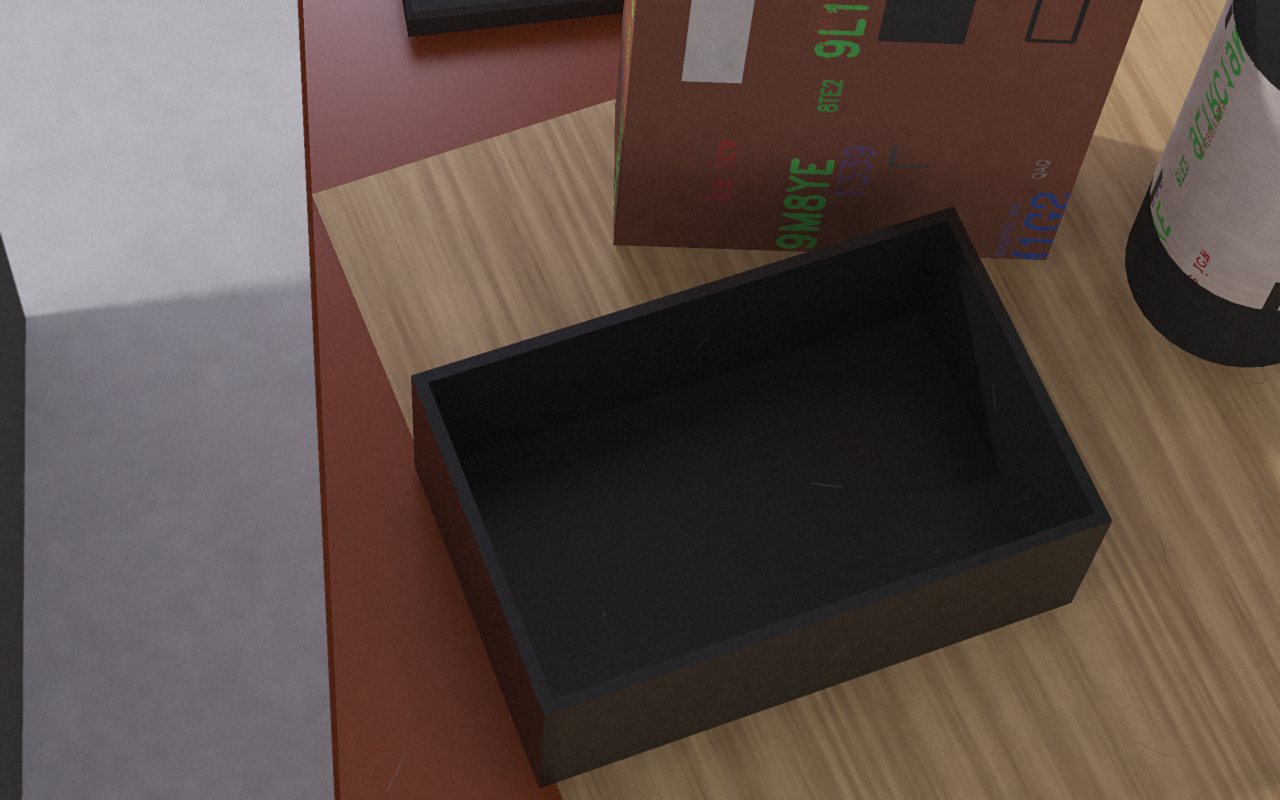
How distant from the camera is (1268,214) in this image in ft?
2.785

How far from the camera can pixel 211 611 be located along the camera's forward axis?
5.983 ft

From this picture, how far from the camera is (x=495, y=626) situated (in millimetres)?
831

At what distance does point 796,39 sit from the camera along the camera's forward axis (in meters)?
0.829

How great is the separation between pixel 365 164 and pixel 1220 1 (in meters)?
0.318

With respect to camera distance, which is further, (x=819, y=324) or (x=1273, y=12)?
(x=819, y=324)

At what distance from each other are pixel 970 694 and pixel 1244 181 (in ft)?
0.597

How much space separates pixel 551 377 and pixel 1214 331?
0.225 meters

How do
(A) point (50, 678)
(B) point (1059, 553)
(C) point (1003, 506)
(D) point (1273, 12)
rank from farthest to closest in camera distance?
(A) point (50, 678)
(C) point (1003, 506)
(B) point (1059, 553)
(D) point (1273, 12)

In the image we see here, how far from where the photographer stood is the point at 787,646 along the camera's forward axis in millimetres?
819

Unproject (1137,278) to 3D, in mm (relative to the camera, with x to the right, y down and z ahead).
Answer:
(169, -41, 934)

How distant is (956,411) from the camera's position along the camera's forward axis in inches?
35.97

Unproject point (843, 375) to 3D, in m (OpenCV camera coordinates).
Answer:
(0.068, -0.008, 0.917)

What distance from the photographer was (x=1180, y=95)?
3.218 feet

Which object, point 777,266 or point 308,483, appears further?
point 308,483

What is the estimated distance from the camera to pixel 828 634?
2.703 ft

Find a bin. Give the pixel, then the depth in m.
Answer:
(751,492), 0.896 m

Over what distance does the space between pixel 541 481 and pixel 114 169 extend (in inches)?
45.40
